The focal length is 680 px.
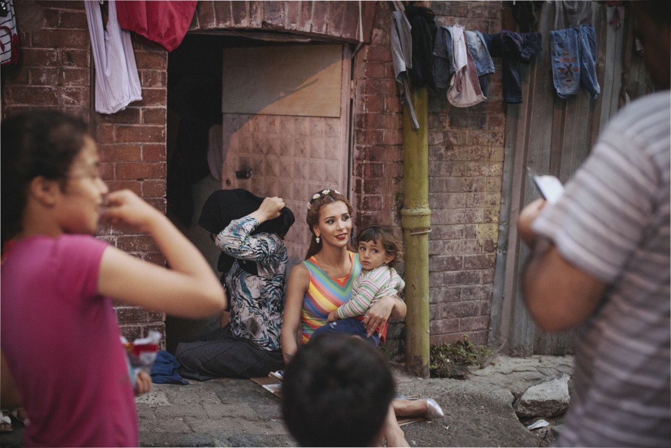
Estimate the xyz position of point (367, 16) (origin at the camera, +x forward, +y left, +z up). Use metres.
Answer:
(4.94, -0.23, 1.50)

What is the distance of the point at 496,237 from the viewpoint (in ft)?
18.7

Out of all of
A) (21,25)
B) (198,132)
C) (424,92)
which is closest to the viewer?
(21,25)

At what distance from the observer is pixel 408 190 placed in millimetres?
5156

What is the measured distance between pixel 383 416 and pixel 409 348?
3.51 metres

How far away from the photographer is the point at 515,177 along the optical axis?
562 cm

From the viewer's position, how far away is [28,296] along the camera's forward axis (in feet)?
5.13

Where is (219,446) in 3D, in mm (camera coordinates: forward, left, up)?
(3678, 623, -1198)

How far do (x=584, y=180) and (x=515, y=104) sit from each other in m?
4.33

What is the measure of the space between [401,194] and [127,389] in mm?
3738

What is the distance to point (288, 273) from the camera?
5852 millimetres

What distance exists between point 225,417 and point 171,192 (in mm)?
3271

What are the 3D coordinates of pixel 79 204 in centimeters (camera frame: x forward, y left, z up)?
(163, 61, 5)

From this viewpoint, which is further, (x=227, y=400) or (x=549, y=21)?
(x=549, y=21)

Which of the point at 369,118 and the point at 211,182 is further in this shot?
the point at 211,182

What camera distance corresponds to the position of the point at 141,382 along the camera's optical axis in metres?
1.85

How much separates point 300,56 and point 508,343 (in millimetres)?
2976

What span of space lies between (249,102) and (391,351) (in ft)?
8.00

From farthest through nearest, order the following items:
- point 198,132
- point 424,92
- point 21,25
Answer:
point 198,132
point 424,92
point 21,25

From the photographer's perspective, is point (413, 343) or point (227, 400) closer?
point (227, 400)

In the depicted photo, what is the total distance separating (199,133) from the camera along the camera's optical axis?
6.84 m

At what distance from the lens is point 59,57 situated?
13.9 feet

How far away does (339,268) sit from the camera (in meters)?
4.50
